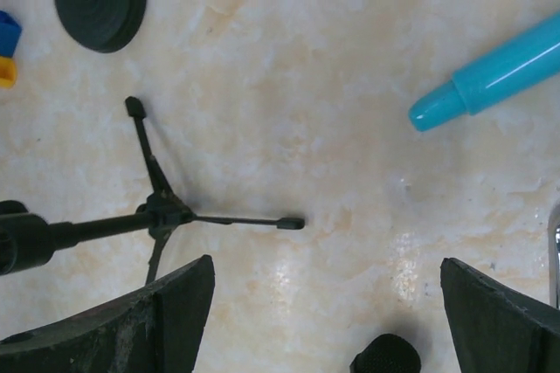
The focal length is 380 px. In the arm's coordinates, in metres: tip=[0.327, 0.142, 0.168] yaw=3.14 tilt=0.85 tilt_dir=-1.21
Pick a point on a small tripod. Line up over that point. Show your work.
Small tripod: pixel (13, 242)
Where the gripper would land: (404, 223)
Offset right in the picture ≈ -0.140 m
Offset up in the picture ≈ 0.004 m
Picture right, in the arm's axes = (cos(yaw), sin(yaw)) = (cos(3.14), sin(3.14)) = (-1.000, 0.002)
Picture up, in the arm's axes = (-sin(yaw), cos(yaw)) = (-0.002, -1.000)
Move = offset right · picture right + offset up · picture up = -0.140 · (-1.000, 0.002) + 0.004 · (-0.002, -1.000) = (0.140, -0.004) m
Goal = tip + move = (0.327, 0.142) + (0.140, -0.004) = (0.467, 0.138) m
Length of the move = √(0.140² + (-0.004)²) = 0.140 m
Lined up already (within 0.02 m)? 0.140 ≥ 0.02, so no
